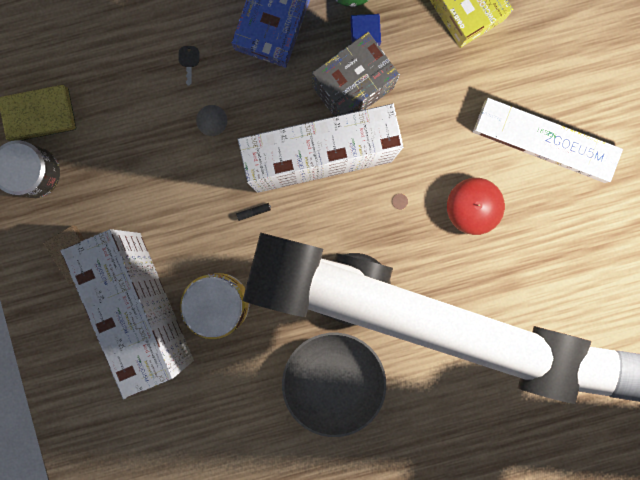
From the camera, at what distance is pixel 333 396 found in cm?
203.8

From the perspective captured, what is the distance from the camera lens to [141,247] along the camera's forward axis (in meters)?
1.987

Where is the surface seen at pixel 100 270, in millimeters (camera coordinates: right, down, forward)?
(-241, 34, 1747)

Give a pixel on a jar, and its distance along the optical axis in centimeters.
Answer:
(214, 305), 189.4 centimeters

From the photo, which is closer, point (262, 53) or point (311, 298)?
point (311, 298)

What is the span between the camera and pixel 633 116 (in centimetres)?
204.6

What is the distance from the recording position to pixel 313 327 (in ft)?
6.702

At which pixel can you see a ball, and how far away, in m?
(211, 120), 2.006 m

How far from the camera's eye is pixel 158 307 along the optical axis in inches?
74.63

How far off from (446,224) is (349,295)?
14.15 inches

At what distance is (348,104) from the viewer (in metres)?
1.881

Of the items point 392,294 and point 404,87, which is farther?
point 404,87

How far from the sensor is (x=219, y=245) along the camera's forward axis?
6.706ft

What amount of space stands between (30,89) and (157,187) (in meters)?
0.206

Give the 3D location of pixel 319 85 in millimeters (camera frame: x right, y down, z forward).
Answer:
(-1, -185, 1909)

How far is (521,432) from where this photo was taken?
204.2 centimetres

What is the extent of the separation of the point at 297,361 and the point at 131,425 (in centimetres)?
23.0

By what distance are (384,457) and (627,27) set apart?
635 mm

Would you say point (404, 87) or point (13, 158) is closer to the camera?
point (13, 158)
